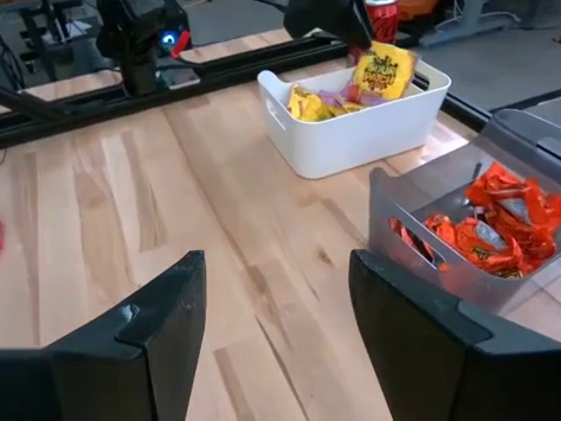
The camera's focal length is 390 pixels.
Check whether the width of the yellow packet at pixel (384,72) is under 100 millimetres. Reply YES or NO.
YES

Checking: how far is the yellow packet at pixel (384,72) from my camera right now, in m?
About 0.450 metres

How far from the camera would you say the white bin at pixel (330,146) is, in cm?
About 41.2 centimetres

